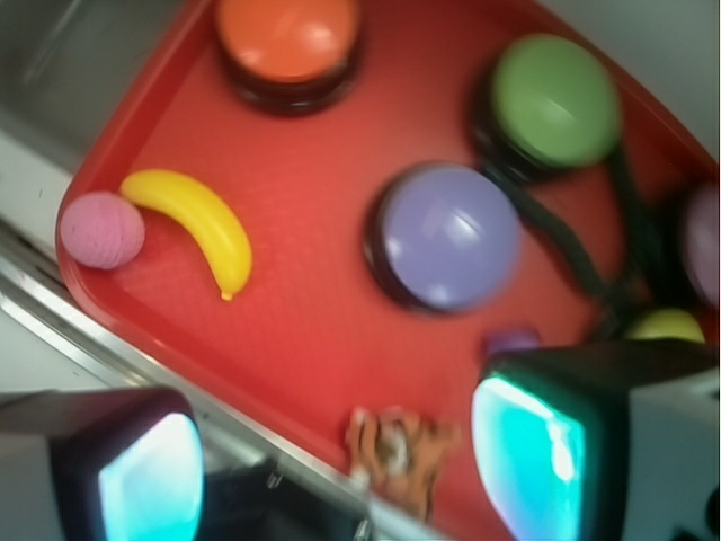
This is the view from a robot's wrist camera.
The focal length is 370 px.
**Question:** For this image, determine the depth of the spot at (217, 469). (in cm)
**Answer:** 20.9 cm

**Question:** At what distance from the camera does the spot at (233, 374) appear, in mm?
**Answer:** 209 mm

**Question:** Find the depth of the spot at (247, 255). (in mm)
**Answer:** 200 mm

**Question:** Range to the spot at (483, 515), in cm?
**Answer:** 22.4 cm

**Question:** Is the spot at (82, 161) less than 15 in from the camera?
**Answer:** Yep

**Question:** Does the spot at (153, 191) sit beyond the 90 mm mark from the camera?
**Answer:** Yep

